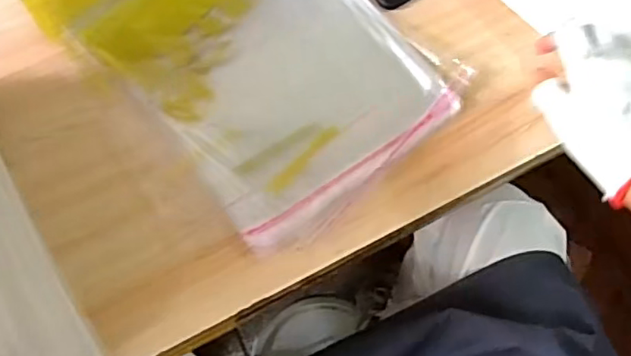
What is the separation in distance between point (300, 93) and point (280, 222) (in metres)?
0.13

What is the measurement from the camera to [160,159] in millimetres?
550

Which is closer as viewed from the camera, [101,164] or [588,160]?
[588,160]

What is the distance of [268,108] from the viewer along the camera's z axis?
56.1 centimetres

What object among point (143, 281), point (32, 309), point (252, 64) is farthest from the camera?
point (252, 64)

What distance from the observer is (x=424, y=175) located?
1.756ft

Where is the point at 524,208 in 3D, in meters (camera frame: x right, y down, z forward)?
(0.226, 0.032, 0.628)

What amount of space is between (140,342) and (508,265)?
35.0 cm

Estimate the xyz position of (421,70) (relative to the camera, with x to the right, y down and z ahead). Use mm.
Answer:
(101, -102, 555)

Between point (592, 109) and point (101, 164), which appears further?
point (101, 164)

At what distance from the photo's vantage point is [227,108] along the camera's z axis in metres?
0.56

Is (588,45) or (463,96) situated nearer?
(588,45)

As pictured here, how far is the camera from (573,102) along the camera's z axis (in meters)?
0.45

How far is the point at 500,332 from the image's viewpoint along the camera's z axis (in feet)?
1.75

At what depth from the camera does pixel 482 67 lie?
0.56m

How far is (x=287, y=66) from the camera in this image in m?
0.57

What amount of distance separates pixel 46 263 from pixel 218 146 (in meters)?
0.17

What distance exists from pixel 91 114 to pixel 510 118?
15.27 inches

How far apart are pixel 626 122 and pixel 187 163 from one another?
0.37 meters

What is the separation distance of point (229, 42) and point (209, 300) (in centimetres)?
24.8

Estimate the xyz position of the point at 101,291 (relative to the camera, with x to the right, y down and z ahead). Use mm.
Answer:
(-174, 92, 508)

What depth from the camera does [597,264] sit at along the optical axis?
1253 millimetres

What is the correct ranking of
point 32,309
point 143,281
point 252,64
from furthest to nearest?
1. point 252,64
2. point 143,281
3. point 32,309
